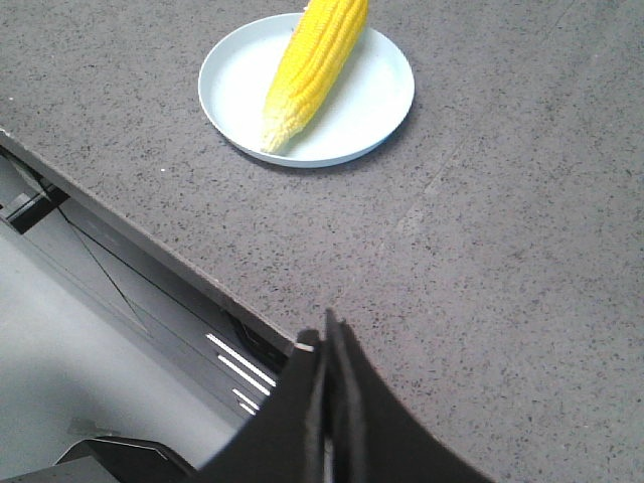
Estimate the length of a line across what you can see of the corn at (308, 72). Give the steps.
Actual size ≈ 4.5 cm
Edges: (282, 59), (332, 84)
Size in pixels = √((332 − 282)² + (84 − 59)²) = 56 px
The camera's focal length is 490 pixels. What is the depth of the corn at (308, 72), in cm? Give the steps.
Depth = focal length × actual size / size in pixels = 490 × 4.5 / 56 = 39.4 cm
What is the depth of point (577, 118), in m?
0.440
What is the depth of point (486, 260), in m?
0.358
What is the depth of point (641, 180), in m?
0.403
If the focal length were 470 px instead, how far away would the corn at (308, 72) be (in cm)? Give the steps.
Depth = focal length × actual size / size in pixels = 470 × 4.5 / 56 = 37.8 cm
